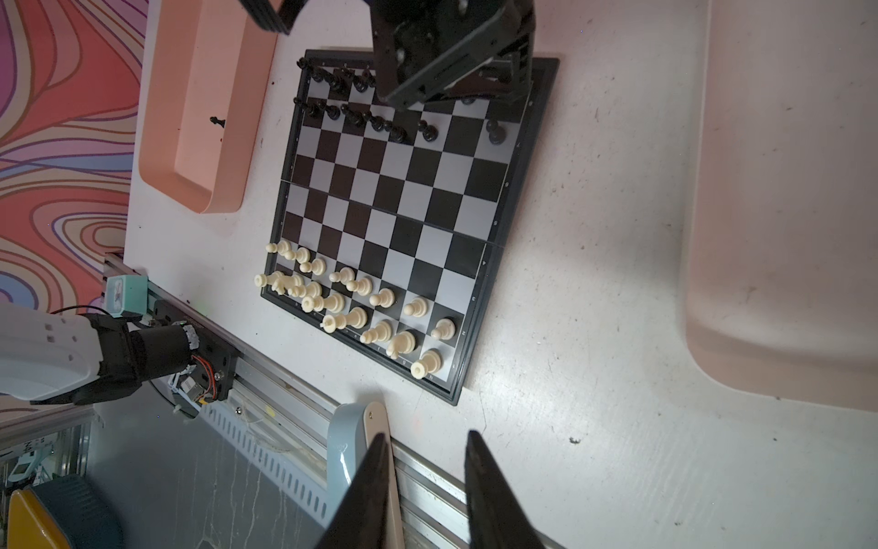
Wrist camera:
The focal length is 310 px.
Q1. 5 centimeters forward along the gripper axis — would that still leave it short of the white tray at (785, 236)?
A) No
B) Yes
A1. B

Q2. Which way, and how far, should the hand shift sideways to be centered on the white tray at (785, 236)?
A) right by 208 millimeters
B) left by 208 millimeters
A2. A

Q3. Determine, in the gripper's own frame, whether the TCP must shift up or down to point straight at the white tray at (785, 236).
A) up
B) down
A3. A

